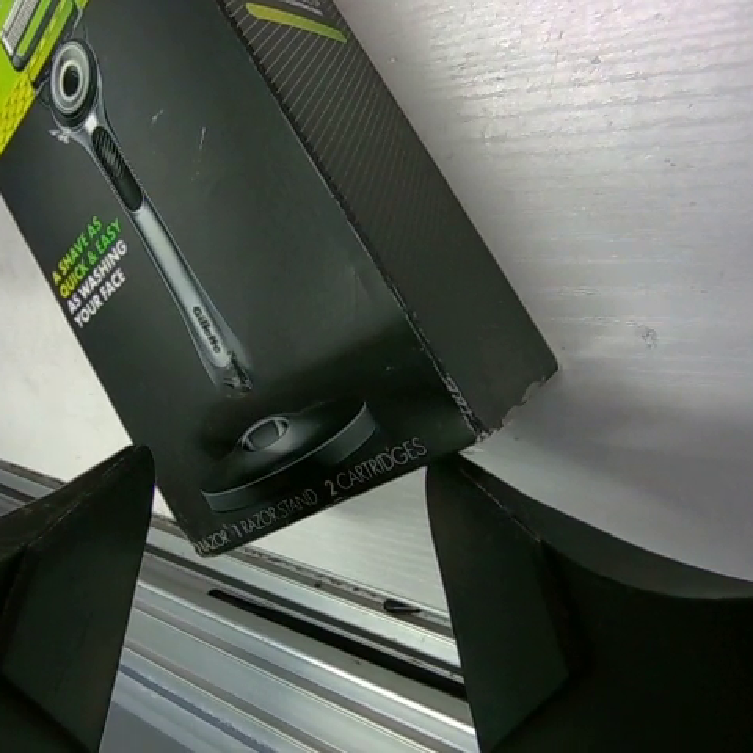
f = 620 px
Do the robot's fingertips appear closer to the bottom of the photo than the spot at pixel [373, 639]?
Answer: no
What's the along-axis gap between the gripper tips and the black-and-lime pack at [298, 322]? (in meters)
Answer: 0.008 m
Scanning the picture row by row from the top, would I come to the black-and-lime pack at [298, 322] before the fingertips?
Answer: yes
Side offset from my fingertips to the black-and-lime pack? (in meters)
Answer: right by 0.005 m
